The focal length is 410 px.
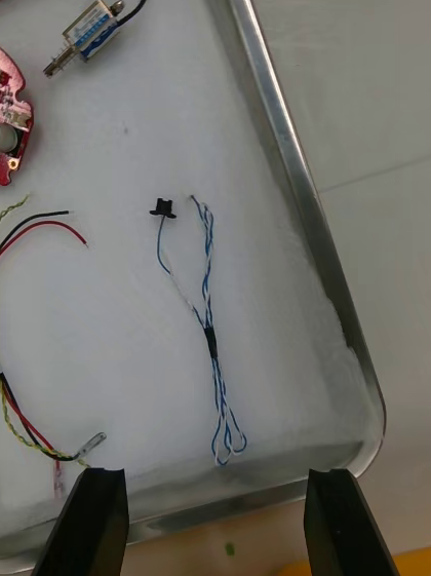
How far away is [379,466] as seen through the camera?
0.24 meters

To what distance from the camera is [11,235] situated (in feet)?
0.84

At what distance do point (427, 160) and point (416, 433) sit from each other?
0.16m

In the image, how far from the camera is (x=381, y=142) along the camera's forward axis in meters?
0.23

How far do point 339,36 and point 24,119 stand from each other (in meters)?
0.20

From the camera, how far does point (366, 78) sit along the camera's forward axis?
23.4 cm

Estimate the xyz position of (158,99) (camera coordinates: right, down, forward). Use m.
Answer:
(-0.035, -0.116, 0.247)

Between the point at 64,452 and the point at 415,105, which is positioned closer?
the point at 415,105

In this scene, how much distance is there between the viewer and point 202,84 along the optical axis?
0.24m

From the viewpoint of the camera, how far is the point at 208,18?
0.801 ft

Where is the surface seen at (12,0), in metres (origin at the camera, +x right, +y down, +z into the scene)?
(-0.129, -0.183, 0.254)

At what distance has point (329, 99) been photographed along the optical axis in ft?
0.78

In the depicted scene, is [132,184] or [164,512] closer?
[164,512]

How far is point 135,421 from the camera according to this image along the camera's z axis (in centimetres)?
24.8

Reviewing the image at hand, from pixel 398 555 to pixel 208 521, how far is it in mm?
116

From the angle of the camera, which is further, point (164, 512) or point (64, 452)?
point (64, 452)

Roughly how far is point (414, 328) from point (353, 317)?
53 mm

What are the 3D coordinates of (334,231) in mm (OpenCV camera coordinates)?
(69, -33, 237)

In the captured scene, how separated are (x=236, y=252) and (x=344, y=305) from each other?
7.1 cm

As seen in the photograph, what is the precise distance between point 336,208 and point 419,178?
50 mm

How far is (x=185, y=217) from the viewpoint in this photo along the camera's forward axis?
24.5 cm
